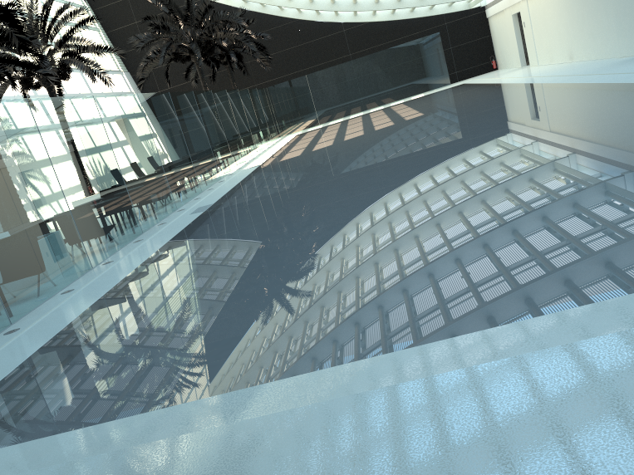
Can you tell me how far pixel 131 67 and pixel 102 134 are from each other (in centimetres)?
2941

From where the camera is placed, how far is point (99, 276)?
10.4 meters

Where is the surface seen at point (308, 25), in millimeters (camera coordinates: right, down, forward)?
(-485, -11060, 40385)

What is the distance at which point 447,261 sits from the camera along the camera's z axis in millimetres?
5851

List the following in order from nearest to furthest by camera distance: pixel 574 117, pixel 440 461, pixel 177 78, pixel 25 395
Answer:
pixel 440 461 → pixel 25 395 → pixel 574 117 → pixel 177 78

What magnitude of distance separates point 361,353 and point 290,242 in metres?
4.48

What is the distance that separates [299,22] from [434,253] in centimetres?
3605

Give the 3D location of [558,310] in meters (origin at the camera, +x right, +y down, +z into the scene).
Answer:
(1.36, 0.41, 4.14)

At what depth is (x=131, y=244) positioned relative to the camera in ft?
42.3

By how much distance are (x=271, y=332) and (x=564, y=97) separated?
1237 centimetres

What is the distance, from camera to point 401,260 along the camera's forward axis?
6307 millimetres

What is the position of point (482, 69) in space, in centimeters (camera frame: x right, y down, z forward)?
(868, -871, 4036)

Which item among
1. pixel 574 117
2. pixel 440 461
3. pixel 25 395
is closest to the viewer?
pixel 440 461

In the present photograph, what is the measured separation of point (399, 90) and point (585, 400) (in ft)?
123

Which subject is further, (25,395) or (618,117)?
(618,117)

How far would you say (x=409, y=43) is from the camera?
128ft

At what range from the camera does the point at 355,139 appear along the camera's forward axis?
888 inches

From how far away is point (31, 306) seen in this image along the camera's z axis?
9102 mm

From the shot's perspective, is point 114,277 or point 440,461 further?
point 114,277

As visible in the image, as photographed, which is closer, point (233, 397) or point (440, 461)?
point (440, 461)

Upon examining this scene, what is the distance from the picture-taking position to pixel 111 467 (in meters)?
3.58

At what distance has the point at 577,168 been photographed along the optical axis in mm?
8039

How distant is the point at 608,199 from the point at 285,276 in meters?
2.91
